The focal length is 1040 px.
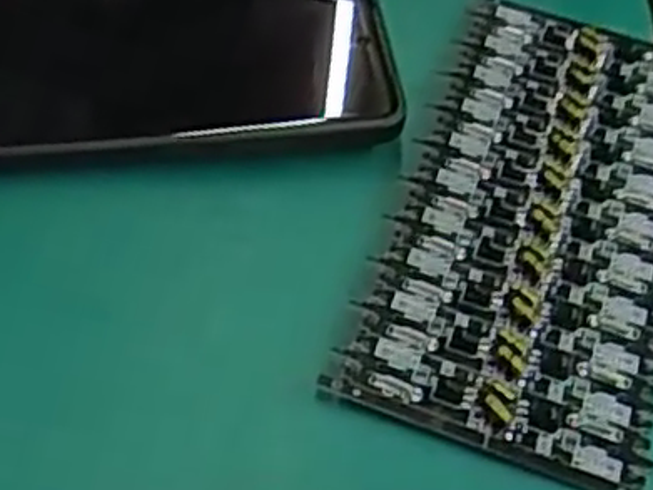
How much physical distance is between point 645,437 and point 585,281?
1.84 inches

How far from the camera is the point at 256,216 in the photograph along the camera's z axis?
1.006ft

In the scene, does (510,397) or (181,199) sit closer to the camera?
(510,397)

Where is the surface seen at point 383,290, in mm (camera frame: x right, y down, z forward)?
(15, 12, 277)

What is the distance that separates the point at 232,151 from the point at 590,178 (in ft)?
0.341

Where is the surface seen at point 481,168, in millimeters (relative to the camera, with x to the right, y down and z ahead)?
(45, -22, 307)

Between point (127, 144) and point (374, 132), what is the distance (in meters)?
0.073

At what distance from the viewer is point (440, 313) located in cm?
27.4

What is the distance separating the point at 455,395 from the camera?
0.258 meters

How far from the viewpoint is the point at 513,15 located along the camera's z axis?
1.147 ft

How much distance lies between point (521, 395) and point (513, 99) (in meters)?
0.105

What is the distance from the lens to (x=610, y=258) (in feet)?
0.965

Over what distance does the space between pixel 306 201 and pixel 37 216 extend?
0.081 metres

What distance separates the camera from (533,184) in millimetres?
304

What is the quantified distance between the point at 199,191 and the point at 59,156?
4.2 centimetres

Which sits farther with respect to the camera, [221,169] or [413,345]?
[221,169]

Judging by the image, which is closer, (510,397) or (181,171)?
(510,397)

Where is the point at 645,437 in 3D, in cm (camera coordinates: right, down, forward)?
(7.6, 4.6, 25.9)

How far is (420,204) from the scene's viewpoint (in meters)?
0.297

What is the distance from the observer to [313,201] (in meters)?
0.306

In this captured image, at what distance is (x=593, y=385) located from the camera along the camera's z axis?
10.53 inches
